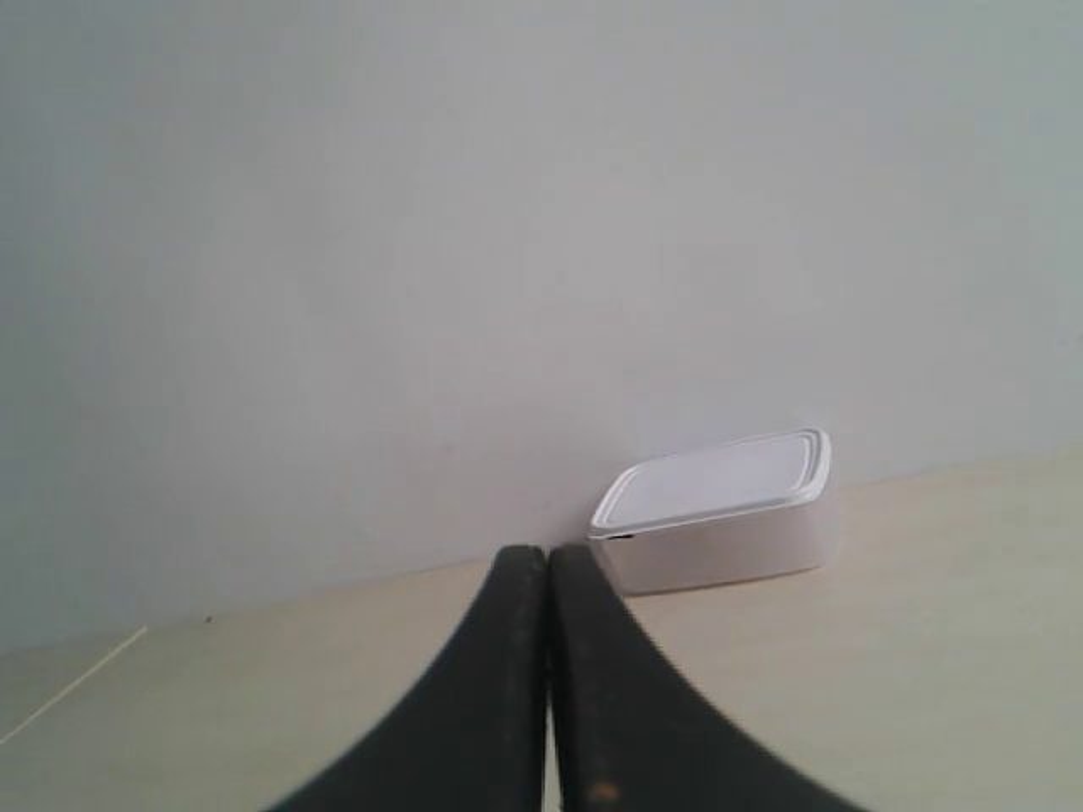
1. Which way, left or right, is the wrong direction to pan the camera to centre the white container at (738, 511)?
left
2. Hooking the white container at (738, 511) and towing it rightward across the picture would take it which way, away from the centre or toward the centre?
away from the centre
